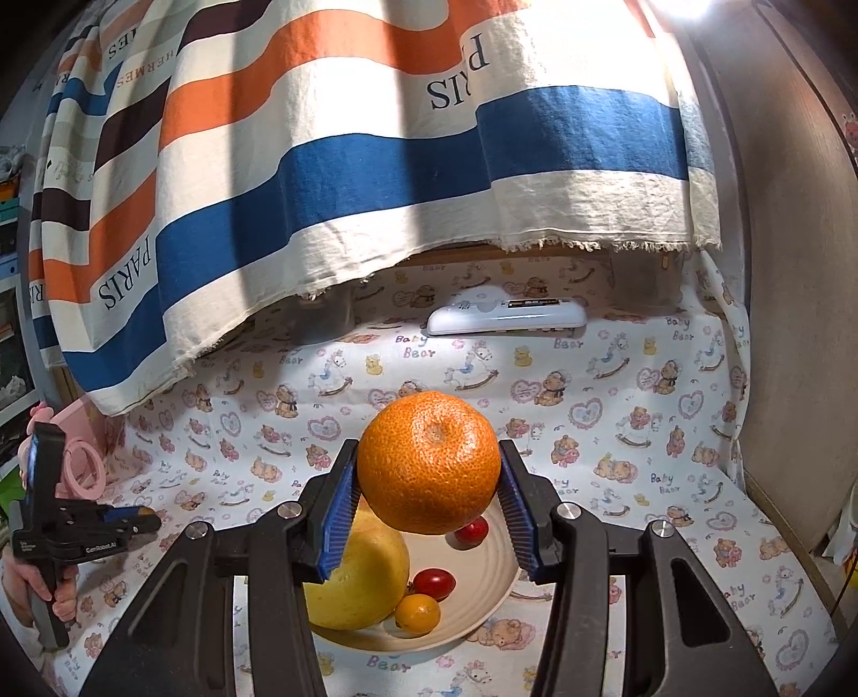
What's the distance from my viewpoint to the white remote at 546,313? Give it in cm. The white remote at 546,313 sits about 25.8 cm away.
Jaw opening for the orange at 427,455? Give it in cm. That'd be about 4.6 cm.
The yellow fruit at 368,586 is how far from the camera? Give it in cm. I'd say 14.5 cm.
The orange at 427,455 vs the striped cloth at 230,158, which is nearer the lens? Looks like the orange.
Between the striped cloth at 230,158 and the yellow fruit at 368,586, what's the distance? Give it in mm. Looks like 341 mm.
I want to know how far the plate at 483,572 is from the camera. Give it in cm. Its depth is about 20.0 cm.
